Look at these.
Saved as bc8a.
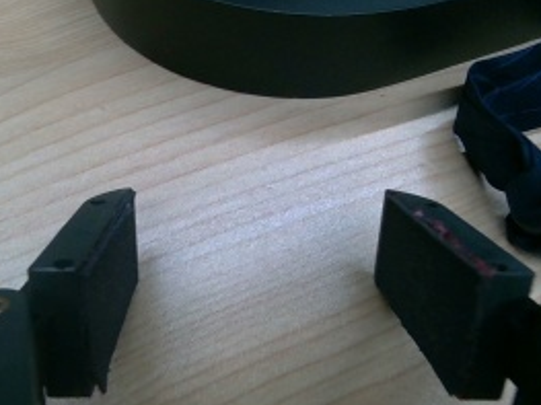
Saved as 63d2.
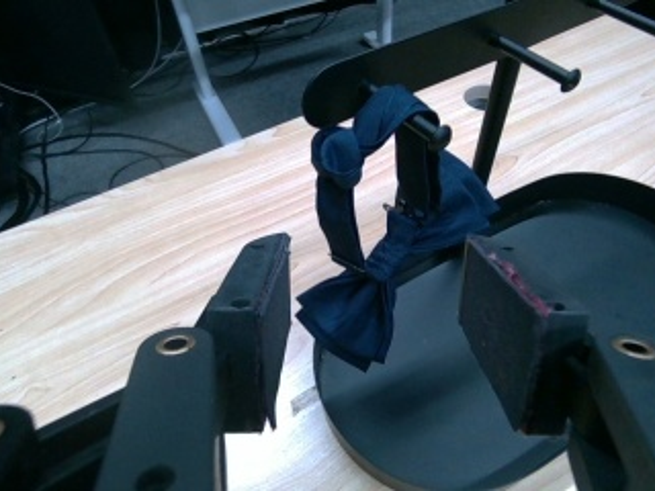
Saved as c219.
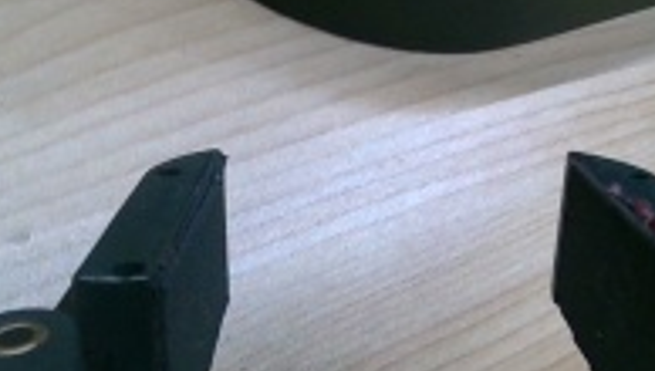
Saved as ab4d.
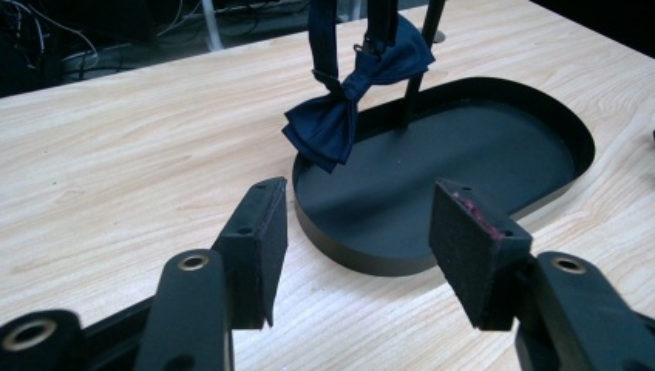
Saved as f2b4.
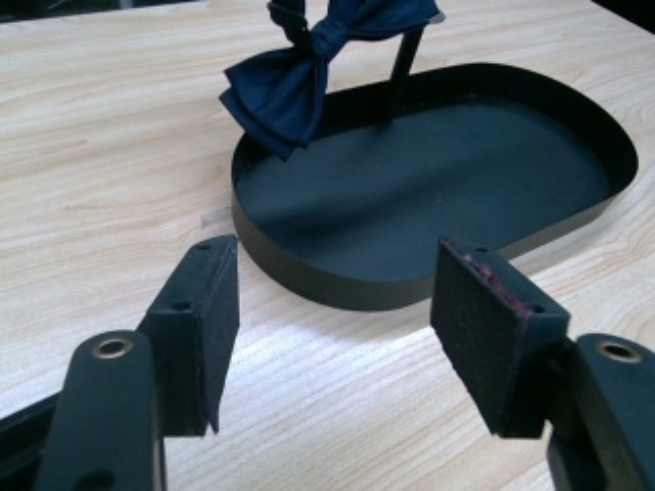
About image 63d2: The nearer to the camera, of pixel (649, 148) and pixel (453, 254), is pixel (453, 254).
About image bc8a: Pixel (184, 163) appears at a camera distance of 0.120m.
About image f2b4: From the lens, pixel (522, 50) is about 0.467m away.
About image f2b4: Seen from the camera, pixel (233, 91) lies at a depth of 0.217m.
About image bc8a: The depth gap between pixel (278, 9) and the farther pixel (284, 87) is 0.022m.
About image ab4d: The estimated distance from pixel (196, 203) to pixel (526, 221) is 0.280m.
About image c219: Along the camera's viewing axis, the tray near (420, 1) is 0.164m out.
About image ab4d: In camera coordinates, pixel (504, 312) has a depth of 0.074m.
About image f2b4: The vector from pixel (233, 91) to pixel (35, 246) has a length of 0.137m.
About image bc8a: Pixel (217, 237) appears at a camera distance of 0.110m.
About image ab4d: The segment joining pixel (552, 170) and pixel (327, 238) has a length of 0.238m.
